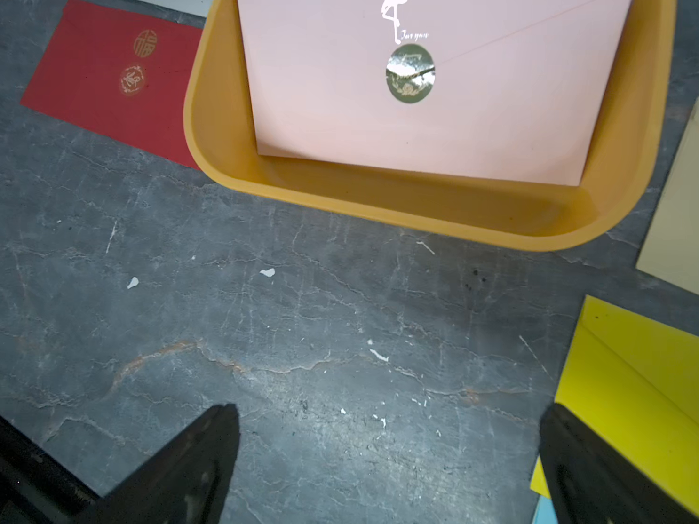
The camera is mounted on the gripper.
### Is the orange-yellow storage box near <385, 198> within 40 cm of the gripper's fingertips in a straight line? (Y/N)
Y.

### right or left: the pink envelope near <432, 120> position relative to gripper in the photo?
Right.

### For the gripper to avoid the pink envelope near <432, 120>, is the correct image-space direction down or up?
Down.

